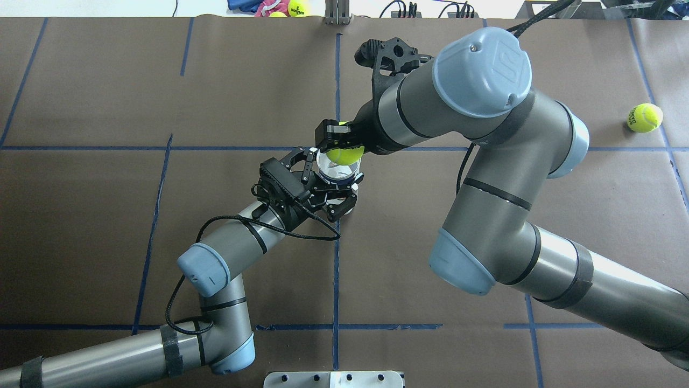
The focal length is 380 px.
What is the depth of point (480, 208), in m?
0.386
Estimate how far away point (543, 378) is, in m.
0.730
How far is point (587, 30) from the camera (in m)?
1.029
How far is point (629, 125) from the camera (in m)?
0.914
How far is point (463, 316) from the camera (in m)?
0.765
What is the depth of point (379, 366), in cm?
73.1
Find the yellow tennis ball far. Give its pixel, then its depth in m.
(644, 117), 0.875 m
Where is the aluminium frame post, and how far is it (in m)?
(337, 13), 0.994 m
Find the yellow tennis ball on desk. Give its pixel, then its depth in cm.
(296, 8), 111.6 cm
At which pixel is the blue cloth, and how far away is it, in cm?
(252, 5), 116.9 cm
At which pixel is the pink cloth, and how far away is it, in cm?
(283, 7), 114.6 cm
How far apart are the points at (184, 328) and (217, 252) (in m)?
0.158
